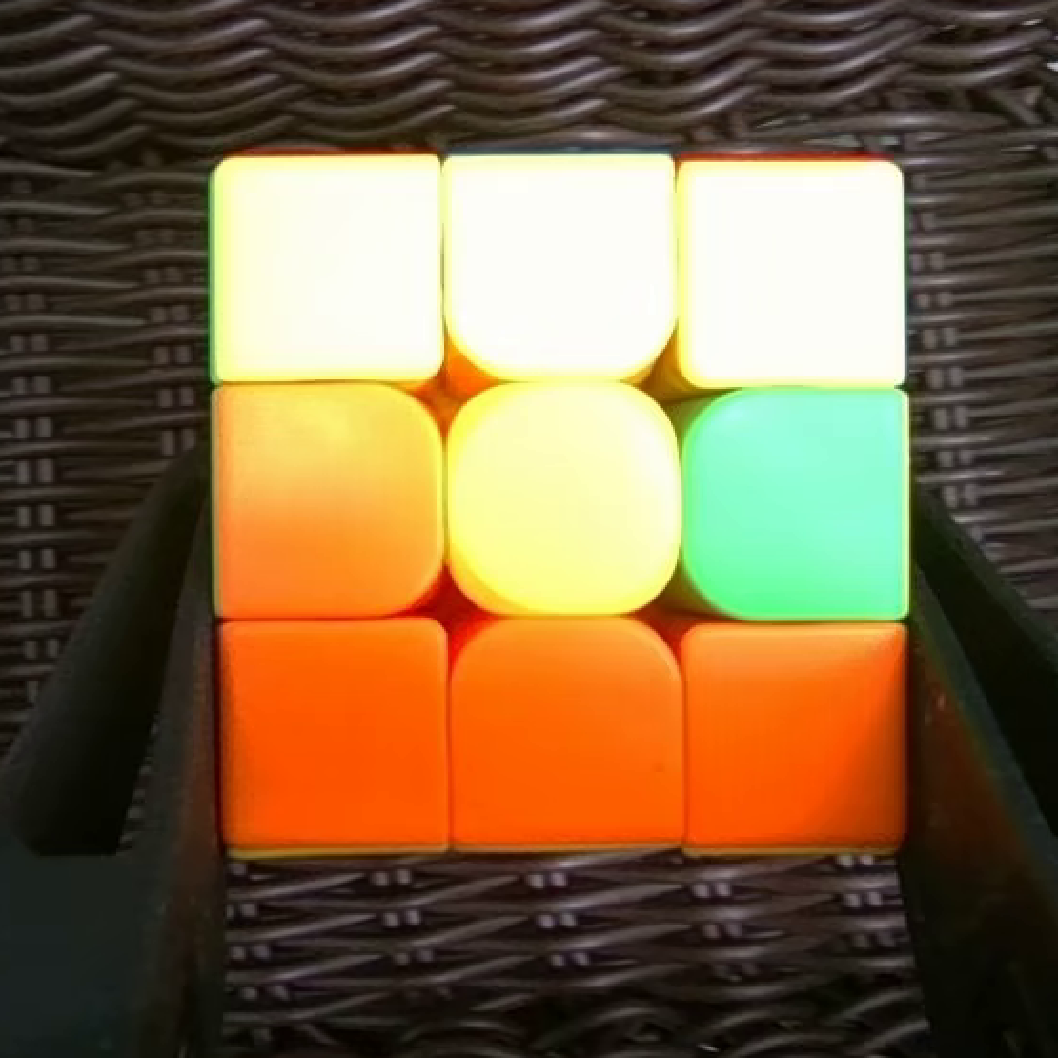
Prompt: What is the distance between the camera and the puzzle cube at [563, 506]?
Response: It's about 10.7 cm away.

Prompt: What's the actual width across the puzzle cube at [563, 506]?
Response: I'd say 2.0 cm.

